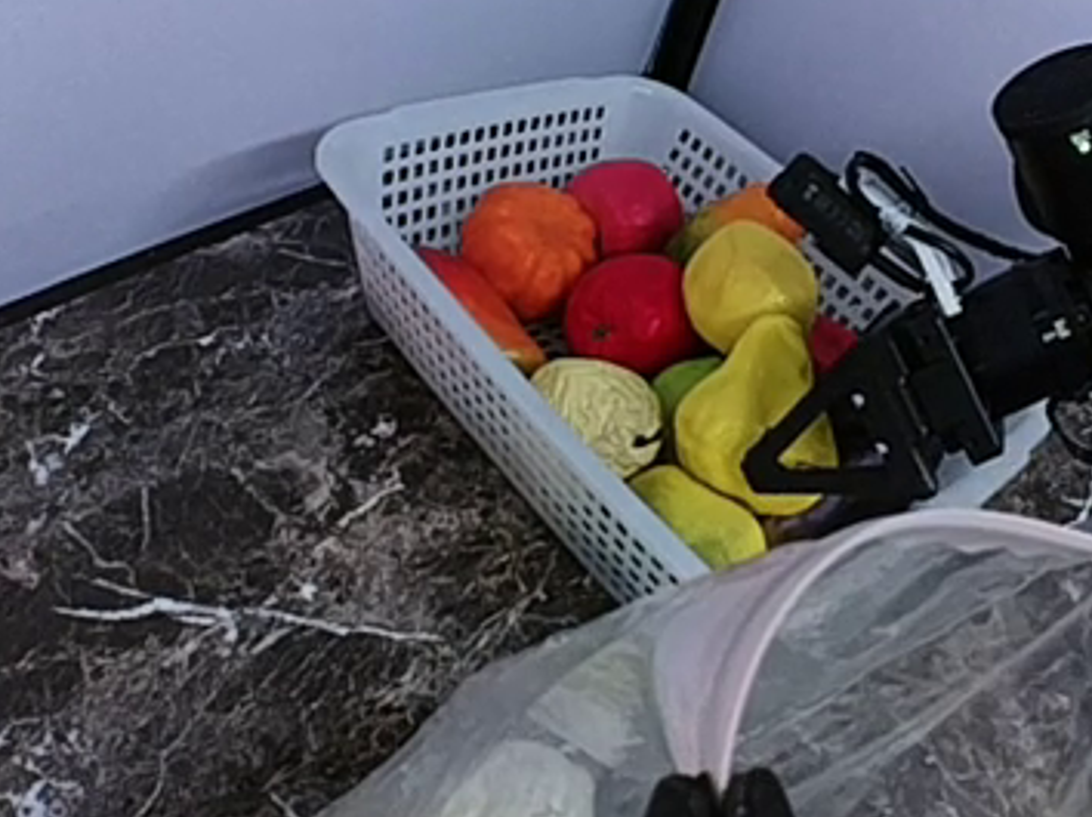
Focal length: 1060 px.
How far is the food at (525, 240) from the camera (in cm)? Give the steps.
Real size: about 6.7 cm
Opposite edges: (480, 206), (576, 279)
Size in the image = sqrt((576 - 480)^2 + (279 - 206)^2) = 121 px
Distance = focal length * real size / size in the image = 1060 * 6.7 / 121 = 58.7 cm
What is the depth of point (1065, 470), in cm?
66.6
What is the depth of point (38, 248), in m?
0.52
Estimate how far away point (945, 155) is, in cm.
86.7
